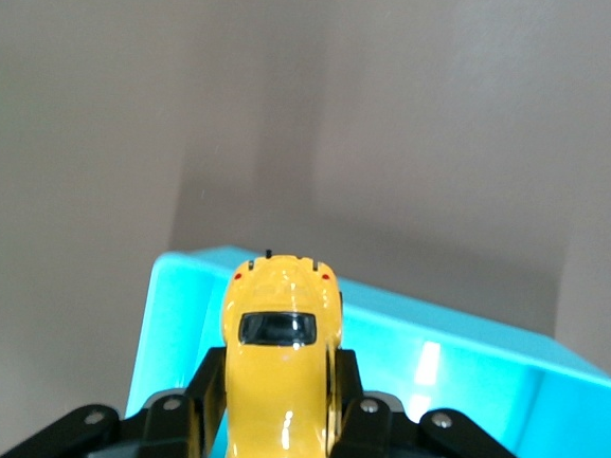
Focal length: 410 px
### Say how far the turquoise bin @ <479, 376> is from the yellow beetle car @ <280, 376>. Reply in plain English.
A string stretched from the turquoise bin @ <479, 376> to the yellow beetle car @ <280, 376> would measure 266 mm.

### Tell me how far into the scene the turquoise bin @ <479, 376> sits, measured from the camera. Reply in plain English.
Along the camera's viewing axis, the turquoise bin @ <479, 376> is 344 mm out.

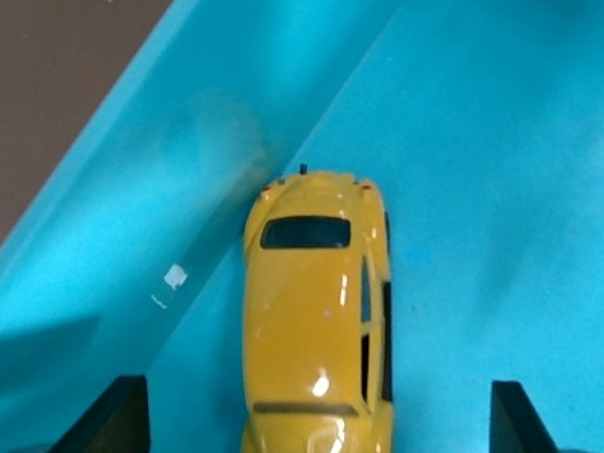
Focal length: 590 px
### Say how far the car @ <317, 345> is from the surface at <550, 36>. Reply in plain English.
A string stretched from the car @ <317, 345> to the surface at <550, 36> would measure 127 mm.

### Tell me how far into the scene the surface at <251, 141> sits, measured from the camera. Reply in plain English.
Along the camera's viewing axis, the surface at <251, 141> is 161 mm out.

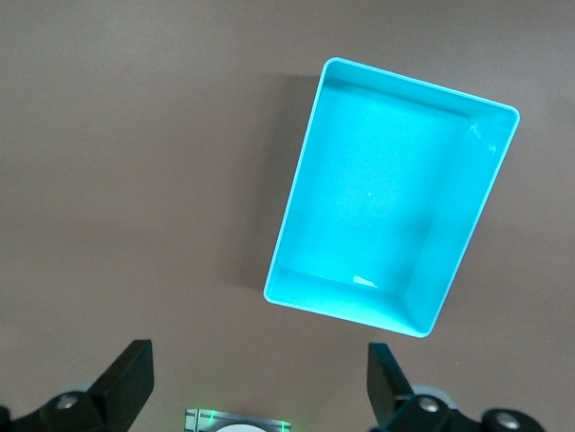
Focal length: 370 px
### Say how far the surface at <440, 292> is from the surface at <331, 281>. Reply in plain English.
A string stretched from the surface at <440, 292> to the surface at <331, 281> would measure 175 mm.

### Tell me how far into the scene the empty bin @ <305, 197> sits, measured from the camera. Reply in plain English.
Along the camera's viewing axis, the empty bin @ <305, 197> is 560 mm out.

